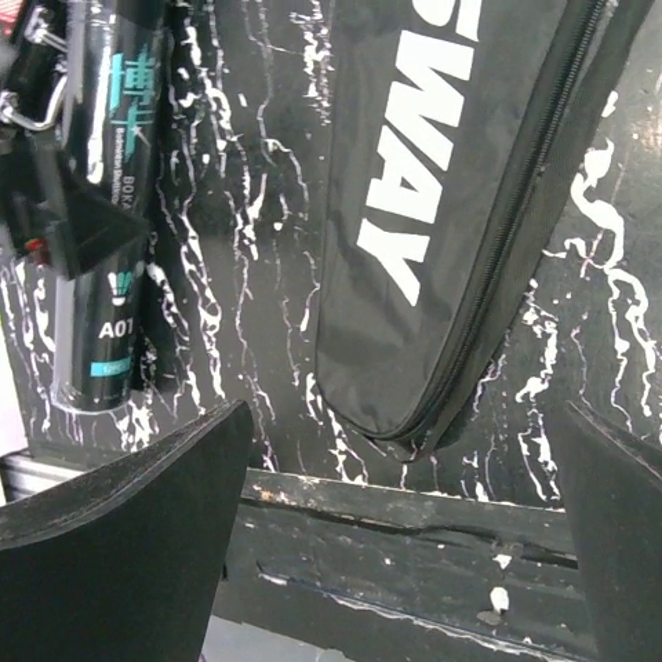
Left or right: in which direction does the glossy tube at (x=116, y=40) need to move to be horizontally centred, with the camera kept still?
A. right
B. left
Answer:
A.
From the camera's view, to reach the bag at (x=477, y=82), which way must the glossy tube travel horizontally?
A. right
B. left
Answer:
A.
